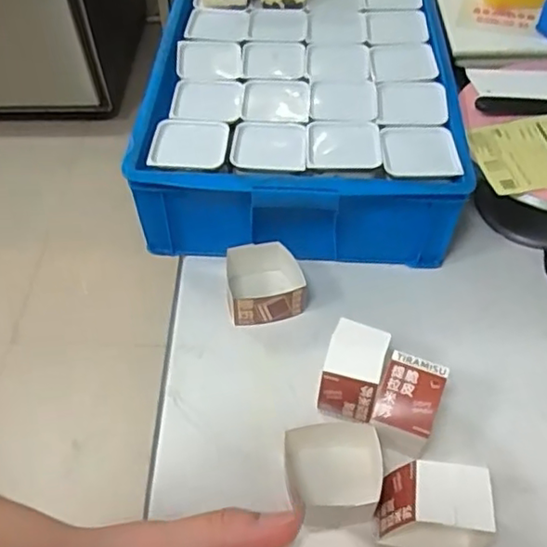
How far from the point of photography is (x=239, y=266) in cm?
82.0

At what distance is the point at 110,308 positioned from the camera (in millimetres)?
2052

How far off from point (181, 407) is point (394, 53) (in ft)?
1.91

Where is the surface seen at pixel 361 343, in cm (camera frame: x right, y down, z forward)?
(9.4, 7.5, 66.6)

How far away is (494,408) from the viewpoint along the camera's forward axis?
710 mm

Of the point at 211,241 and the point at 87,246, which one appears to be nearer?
the point at 211,241

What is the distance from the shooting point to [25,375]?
2.19 meters

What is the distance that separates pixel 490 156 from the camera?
0.78 m

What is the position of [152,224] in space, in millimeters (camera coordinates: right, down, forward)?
(-154, -63, 790)

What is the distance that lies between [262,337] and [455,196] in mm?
287

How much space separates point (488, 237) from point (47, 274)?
1.66 m

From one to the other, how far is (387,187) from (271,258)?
0.575 feet

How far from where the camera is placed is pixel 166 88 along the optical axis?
84.5cm

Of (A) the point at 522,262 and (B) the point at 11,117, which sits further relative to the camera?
(B) the point at 11,117

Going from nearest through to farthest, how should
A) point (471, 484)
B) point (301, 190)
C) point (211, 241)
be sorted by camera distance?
point (471, 484), point (301, 190), point (211, 241)

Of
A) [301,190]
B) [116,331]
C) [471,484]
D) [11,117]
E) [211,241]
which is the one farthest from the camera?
[11,117]

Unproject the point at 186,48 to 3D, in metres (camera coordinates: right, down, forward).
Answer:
(-0.127, -0.327, 0.906)

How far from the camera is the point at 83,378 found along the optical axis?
2.11 m

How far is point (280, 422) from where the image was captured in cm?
69.7

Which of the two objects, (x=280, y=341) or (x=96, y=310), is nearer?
(x=280, y=341)

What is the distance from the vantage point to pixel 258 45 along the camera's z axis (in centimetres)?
91.4

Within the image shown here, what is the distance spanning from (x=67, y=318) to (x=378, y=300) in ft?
5.24

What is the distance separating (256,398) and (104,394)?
4.973 feet
